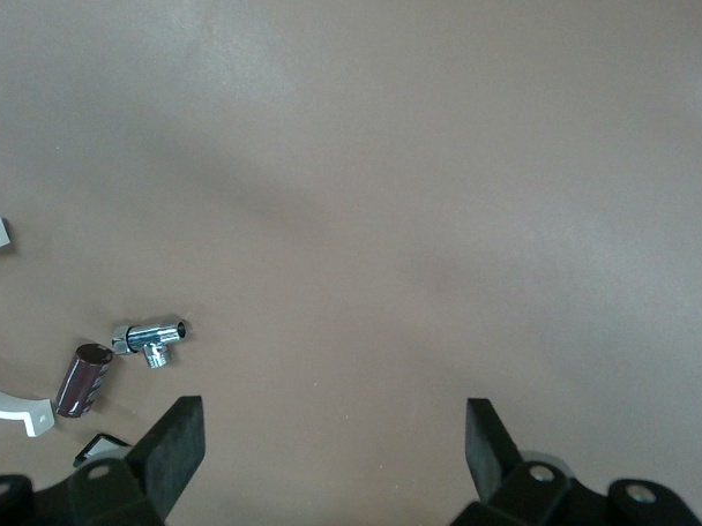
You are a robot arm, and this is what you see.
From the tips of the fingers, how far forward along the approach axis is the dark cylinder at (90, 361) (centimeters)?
That'd be 21.7 cm.

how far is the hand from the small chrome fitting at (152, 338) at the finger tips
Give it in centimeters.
Close to 27.6 cm.

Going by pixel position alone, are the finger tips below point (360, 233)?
Yes.

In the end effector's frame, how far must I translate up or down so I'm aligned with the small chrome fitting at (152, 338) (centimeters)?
Move the gripper 2.9 cm down.

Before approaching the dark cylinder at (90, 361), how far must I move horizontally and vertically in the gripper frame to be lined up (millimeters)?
It's 226 mm to the left and 50 mm down in the gripper's frame.

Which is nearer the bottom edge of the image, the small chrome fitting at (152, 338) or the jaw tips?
The jaw tips are closer to the bottom edge than the small chrome fitting at (152, 338).

